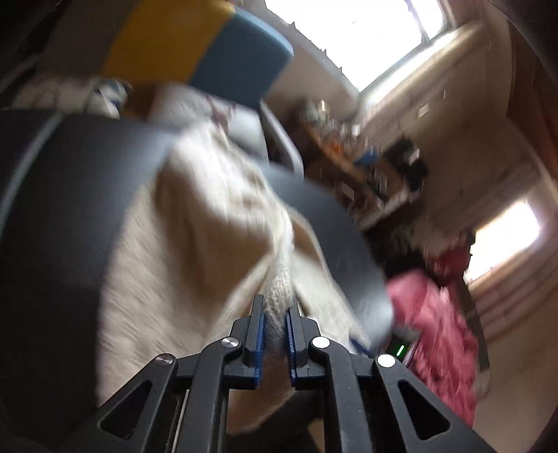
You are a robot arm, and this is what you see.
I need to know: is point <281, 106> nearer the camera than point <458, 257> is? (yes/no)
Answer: Yes
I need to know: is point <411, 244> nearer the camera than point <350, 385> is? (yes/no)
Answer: No
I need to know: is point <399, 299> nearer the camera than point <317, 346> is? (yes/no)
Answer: No
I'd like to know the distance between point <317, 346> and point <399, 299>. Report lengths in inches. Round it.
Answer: 40 in
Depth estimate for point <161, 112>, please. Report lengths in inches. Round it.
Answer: 21 in
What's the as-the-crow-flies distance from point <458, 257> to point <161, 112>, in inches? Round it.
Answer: 95 in
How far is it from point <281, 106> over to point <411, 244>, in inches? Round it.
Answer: 83 in
